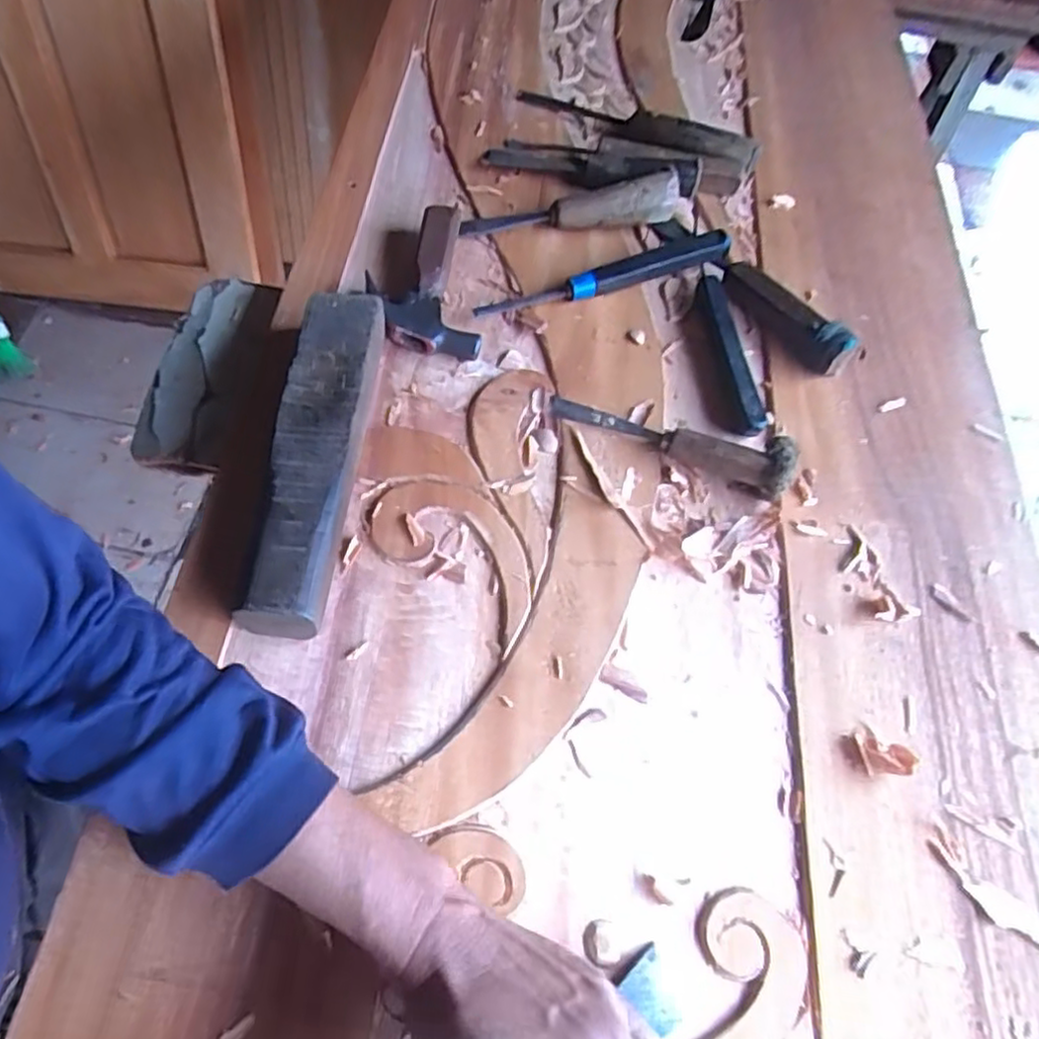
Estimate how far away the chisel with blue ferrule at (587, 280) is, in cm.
58.4
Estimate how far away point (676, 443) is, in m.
0.493
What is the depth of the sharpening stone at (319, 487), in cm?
48.6
